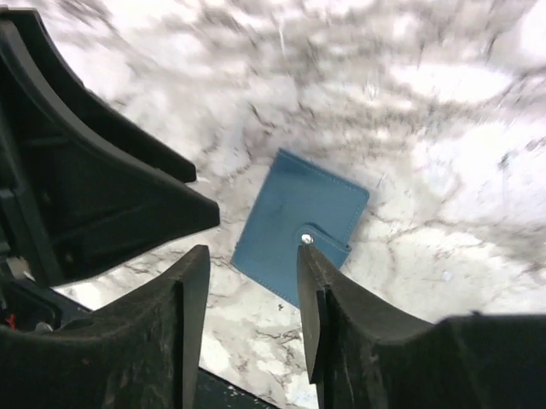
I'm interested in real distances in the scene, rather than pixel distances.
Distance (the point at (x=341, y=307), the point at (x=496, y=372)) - 5.3 centimetres.
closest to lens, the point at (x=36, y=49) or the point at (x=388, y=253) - The point at (x=36, y=49).
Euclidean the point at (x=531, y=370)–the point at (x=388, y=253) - 25.0 centimetres.
